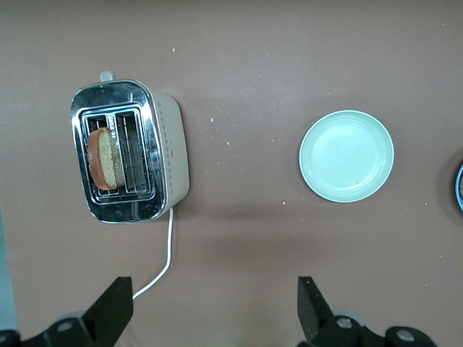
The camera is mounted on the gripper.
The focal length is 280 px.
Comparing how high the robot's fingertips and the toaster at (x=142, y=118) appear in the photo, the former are lower.
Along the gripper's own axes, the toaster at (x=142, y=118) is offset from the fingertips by 144 mm left, 132 mm up and 316 mm forward.
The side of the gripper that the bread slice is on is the left.
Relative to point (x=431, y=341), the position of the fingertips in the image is higher.
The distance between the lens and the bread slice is 448 mm.
